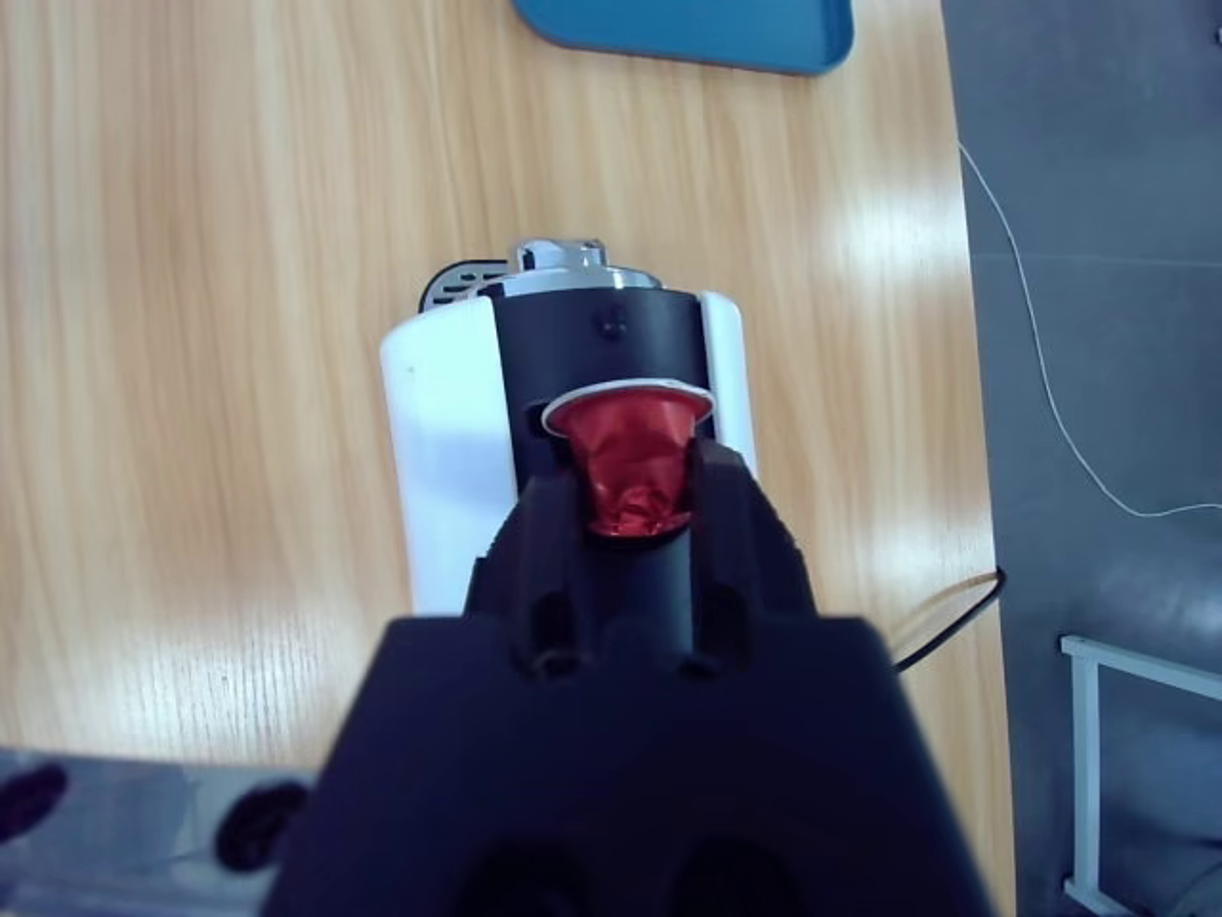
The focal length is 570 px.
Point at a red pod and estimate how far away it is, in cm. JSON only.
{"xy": [631, 428], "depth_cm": 11.7}
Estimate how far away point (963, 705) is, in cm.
44.2
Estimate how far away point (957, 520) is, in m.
0.437
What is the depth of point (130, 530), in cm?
27.8
